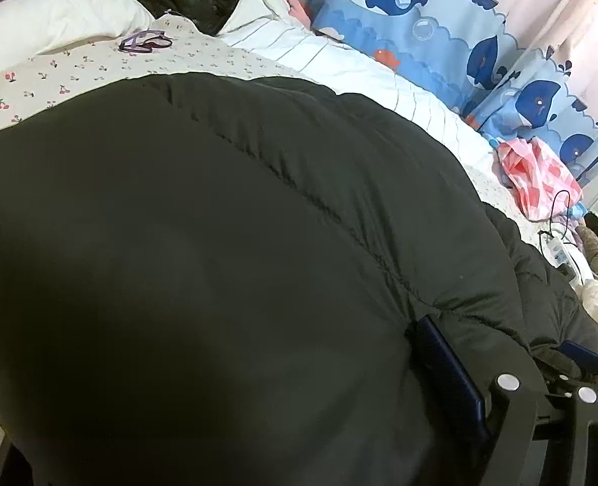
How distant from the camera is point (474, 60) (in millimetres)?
853

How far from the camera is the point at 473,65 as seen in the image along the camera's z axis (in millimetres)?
871

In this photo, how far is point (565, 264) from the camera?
66.0cm

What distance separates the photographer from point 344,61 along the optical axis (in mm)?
732

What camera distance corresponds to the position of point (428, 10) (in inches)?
29.62

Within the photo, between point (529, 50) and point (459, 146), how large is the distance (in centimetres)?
57.8

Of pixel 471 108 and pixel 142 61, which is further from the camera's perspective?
pixel 471 108

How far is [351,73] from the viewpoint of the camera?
2.299 feet

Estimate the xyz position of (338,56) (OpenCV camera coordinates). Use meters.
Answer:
(0.106, -0.508, 0.733)

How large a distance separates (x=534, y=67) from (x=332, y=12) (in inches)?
28.60

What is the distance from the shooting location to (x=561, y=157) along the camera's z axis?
39.36 inches

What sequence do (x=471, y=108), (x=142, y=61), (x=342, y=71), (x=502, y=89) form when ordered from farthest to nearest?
(x=471, y=108) > (x=502, y=89) > (x=342, y=71) > (x=142, y=61)

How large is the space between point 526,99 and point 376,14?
0.61 m

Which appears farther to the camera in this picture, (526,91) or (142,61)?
(526,91)

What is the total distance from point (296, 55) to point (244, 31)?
0.471ft

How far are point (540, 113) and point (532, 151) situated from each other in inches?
6.07

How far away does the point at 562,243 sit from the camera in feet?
2.39

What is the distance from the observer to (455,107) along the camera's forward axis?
3.274 feet

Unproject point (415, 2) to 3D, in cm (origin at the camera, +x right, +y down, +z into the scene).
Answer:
(37.8, -79.5, 74.3)

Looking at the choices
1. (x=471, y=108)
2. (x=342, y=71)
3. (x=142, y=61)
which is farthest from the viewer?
(x=471, y=108)

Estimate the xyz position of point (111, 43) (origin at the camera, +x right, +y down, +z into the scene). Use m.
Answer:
(-0.281, -0.292, 0.326)

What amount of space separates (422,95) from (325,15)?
0.40 meters

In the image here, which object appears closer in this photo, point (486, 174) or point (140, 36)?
point (140, 36)
